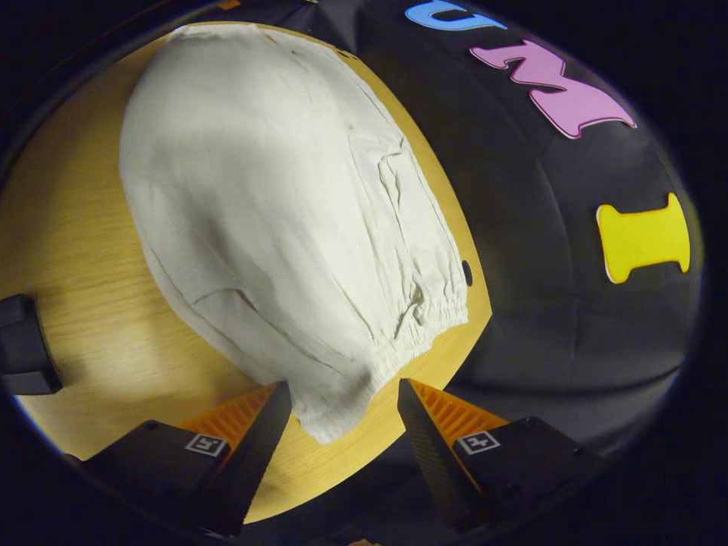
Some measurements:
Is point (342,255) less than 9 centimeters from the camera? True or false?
false
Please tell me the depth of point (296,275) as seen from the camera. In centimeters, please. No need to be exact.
14 centimeters
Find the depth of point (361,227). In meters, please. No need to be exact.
0.21 meters
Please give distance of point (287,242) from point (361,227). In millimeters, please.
81 millimeters
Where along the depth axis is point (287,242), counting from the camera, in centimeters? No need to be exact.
15 centimeters
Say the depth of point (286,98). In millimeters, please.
174 millimeters
